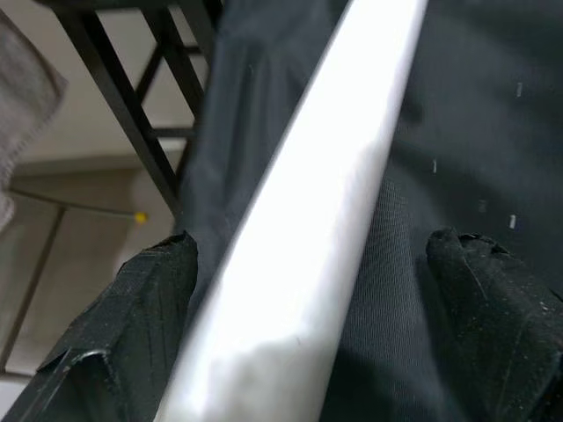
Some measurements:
Q: Would the point at column 512, row 192 be more than 3 in from the camera in this shot? (Y/N)
A: Y.
Q: What's the camera's distance to the point at column 307, row 277, in inches?
A: About 3.6 in from the camera.
Q: Find the depth of the point at column 286, row 302. (Unit: inches)
A: Maybe 3.4 in.
Q: How far is the point at column 530, row 198 from where the picture was taken, in inches?
A: Somewhere near 4.5 in.
